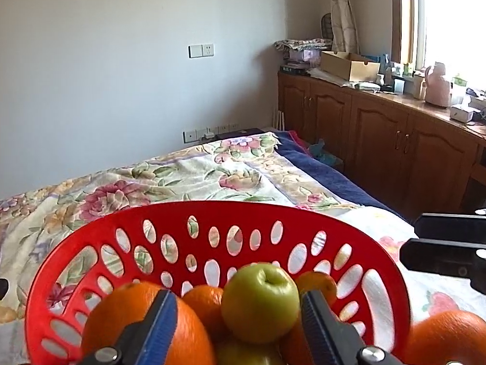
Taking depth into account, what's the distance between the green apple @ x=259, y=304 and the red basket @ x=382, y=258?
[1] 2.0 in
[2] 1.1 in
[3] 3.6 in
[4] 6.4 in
[3] 3.6 in
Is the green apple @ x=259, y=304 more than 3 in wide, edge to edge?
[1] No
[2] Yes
[1] No
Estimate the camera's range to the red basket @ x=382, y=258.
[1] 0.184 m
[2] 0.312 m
[1] 0.184 m
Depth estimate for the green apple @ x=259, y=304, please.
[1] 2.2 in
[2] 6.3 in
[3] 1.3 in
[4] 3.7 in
[2] 6.3 in
